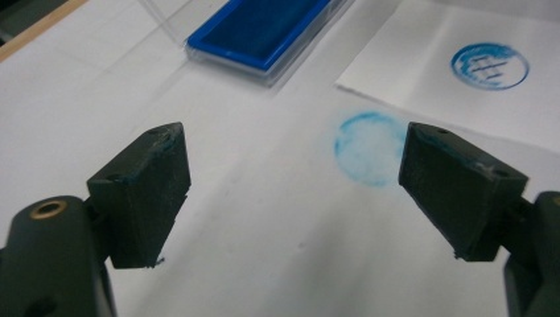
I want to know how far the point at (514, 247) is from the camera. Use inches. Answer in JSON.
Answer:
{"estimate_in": 3}
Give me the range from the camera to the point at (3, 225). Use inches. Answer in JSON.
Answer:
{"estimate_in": 7}
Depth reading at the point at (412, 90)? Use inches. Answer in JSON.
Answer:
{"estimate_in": 7}
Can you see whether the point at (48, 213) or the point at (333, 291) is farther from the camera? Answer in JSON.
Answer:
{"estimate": "point at (333, 291)"}
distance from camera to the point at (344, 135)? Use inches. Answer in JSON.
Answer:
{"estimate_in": 7}
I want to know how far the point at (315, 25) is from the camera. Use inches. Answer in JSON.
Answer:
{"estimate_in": 9}
